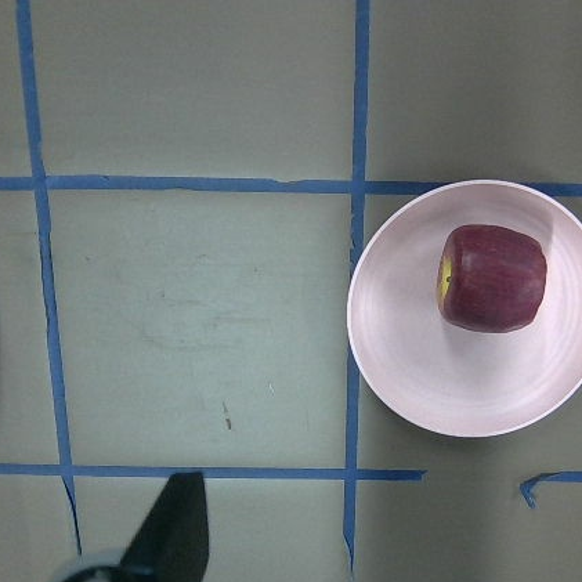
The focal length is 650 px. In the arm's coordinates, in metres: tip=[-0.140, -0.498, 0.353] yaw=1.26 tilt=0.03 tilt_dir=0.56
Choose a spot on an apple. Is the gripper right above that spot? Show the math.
Apple: pixel (494, 266)
Going straight down, the gripper lands at: (367, 280)
Error right in the picture: about 0.083 m
Error up in the picture: about 0.017 m
Picture right, in the arm's axes = (cos(yaw), sin(yaw)) = (cos(1.26), sin(1.26)) = (0.306, 0.952)
Picture up, in the arm's axes = (-sin(yaw), cos(yaw)) = (-0.952, 0.306)
Move = error right * picture right + error up * picture up = 0.083 * (0.306, 0.952) + 0.017 * (-0.952, 0.306) = (0.009, 0.084) m
Goal = tip + move = (-0.140, -0.498) + (0.009, 0.084) = (-0.131, -0.414) m
Length of the move = sqrt(0.009^2 + 0.084^2) = 0.084 m
Lined up (within 0.02 m)? 0.084 >= 0.02, so no
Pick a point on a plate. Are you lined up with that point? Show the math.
Plate: pixel (462, 383)
Going straight down, the gripper lands at: (367, 280)
Error right in the picture: about 0.077 m
Error up in the picture: about -0.088 m
Picture right, in the arm's axes = (cos(yaw), sin(yaw)) = (cos(1.26), sin(1.26)) = (0.306, 0.952)
Picture up, in the arm's axes = (-sin(yaw), cos(yaw)) = (-0.952, 0.306)
Move = error right * picture right + error up * picture up = 0.077 * (0.306, 0.952) + (-0.088) * (-0.952, 0.306) = (0.107, 0.046) m
Goal = tip + move = (-0.140, -0.498) + (0.107, 0.046) = (-0.033, -0.452) m
Length of the move = sqrt(0.107^2 + 0.046^2) = 0.116 m
Lined up (within 0.02 m)? 0.116 >= 0.02, so no
